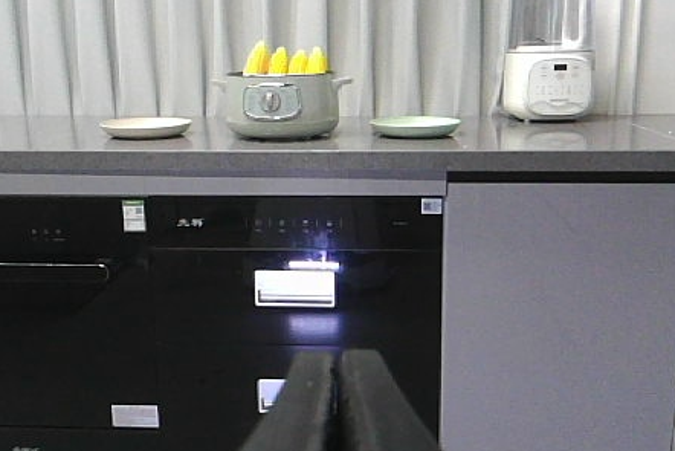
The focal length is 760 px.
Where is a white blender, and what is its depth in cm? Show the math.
Pixel: (547, 77)
Endpoints: (509, 42), (593, 42)
Size in the image = 593 - 509 = 84 px
Actual size: about 20.9 cm
Distance = focal length * actual size / size in the image = 760 * 20.9 / 84 = 189.1 cm
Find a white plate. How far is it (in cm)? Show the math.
Pixel: (391, 126)
Endpoints: (373, 126), (457, 126)
Size in the image = 457 - 373 = 84 px
Actual size: about 17.4 cm
Distance = focal length * actual size / size in the image = 760 * 17.4 / 84 = 157.4 cm
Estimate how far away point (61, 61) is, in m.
2.056
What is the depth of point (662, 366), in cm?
149.2
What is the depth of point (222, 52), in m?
1.998
